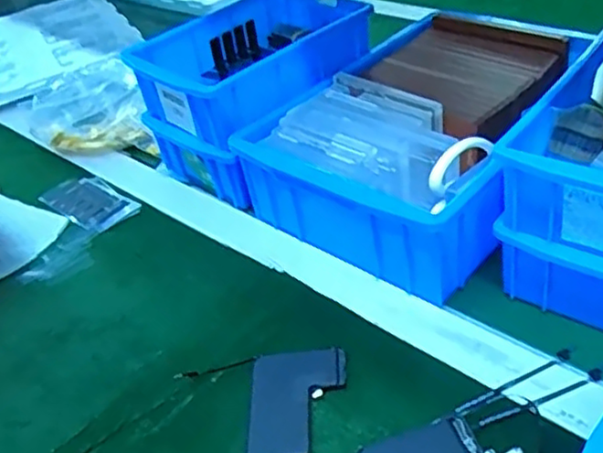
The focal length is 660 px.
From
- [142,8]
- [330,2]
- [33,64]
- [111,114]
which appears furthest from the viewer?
[142,8]

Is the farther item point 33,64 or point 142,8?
point 142,8

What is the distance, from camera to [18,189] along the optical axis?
29.62 inches

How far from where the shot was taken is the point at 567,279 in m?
0.413

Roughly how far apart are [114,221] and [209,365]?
0.222 meters

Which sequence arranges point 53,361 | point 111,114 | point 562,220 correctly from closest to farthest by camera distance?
point 562,220 → point 53,361 → point 111,114

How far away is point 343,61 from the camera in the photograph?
602 millimetres

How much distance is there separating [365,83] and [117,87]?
11.07 inches

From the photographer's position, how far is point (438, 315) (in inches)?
17.86

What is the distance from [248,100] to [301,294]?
0.560 ft

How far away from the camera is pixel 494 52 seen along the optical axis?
27.04 inches

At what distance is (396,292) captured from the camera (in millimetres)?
482

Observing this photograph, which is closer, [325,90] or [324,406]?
[324,406]

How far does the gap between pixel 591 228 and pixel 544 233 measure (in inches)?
1.18

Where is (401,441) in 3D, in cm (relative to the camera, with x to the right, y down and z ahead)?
(5.5, 11.8, 36.4)

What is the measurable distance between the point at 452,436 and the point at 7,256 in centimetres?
40.5

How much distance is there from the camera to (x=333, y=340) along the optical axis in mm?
446

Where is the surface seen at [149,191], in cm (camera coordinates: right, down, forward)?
(-14.7, -3.4, 64.6)

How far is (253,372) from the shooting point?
432 millimetres

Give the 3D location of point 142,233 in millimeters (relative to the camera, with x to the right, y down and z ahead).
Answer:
(-136, 6, 576)

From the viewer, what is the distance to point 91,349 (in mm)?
473

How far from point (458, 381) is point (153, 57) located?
0.399 meters
